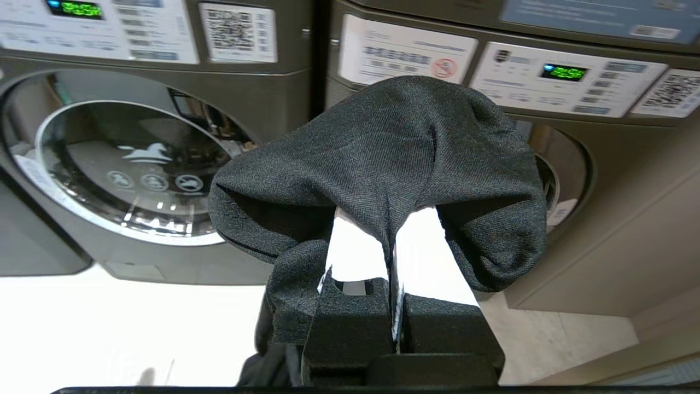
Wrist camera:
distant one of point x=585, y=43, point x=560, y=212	point x=560, y=212
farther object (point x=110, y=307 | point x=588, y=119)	point x=110, y=307
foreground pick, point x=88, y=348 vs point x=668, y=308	point x=88, y=348
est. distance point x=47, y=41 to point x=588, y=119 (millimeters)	859
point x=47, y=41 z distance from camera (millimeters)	520
